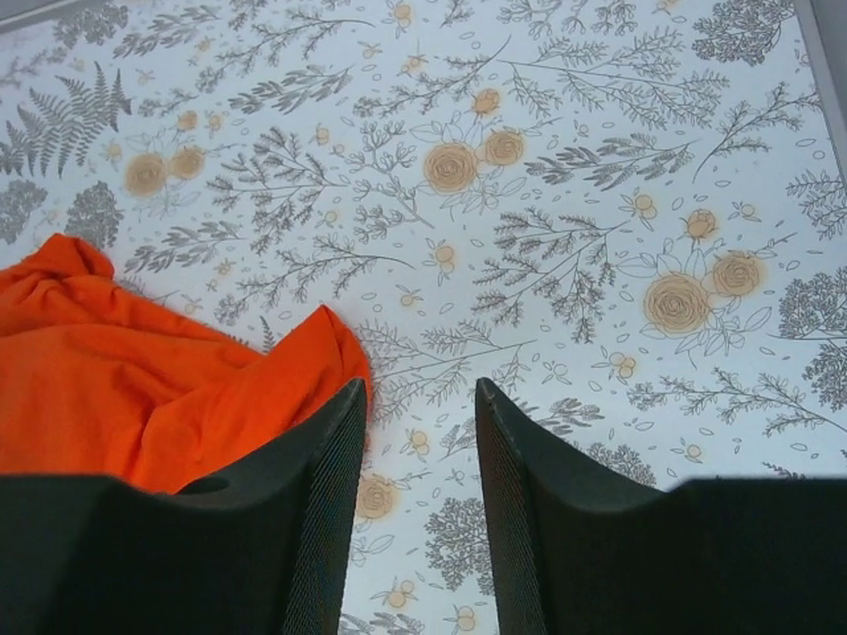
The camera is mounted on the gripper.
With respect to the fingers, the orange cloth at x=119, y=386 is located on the left.
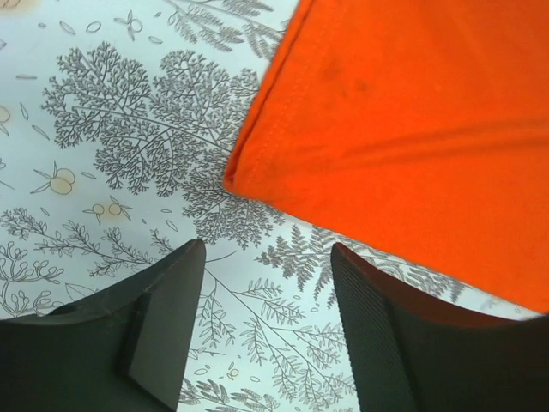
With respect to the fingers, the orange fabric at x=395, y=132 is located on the right.
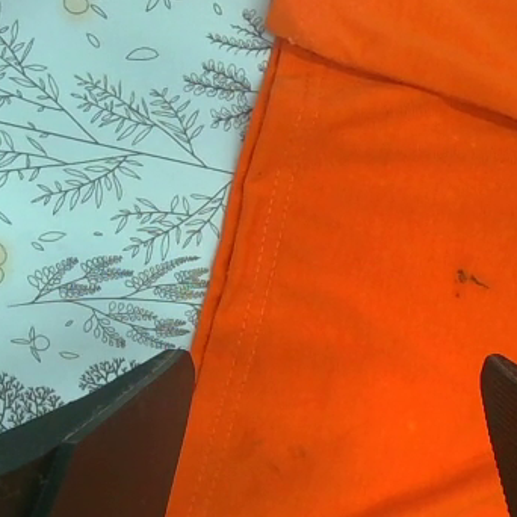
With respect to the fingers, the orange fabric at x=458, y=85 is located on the right.
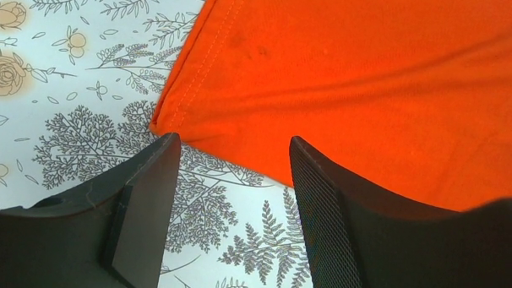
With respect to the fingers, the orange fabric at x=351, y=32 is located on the right.
